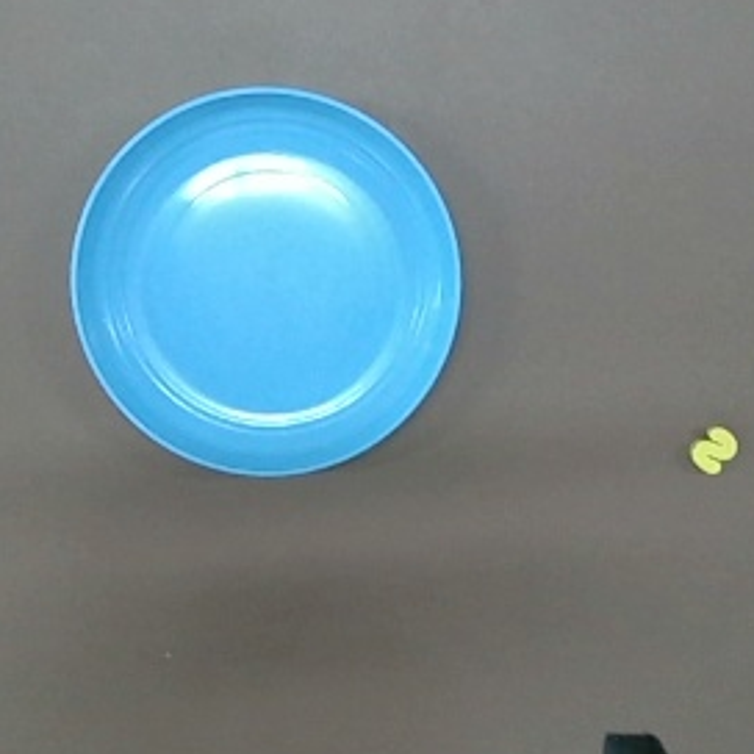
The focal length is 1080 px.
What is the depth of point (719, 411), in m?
0.580
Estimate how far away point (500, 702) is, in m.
0.598
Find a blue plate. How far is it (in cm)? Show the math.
Pixel: (267, 256)
Edges: (73, 282), (458, 282)
Span in the image = 458 - 73 = 385 px
Physical span ≈ 19.5 cm
Distance from the camera = focal length · physical span / span in the image = 1080 · 19.5 / 385 = 54.7 cm
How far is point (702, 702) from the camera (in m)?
0.600
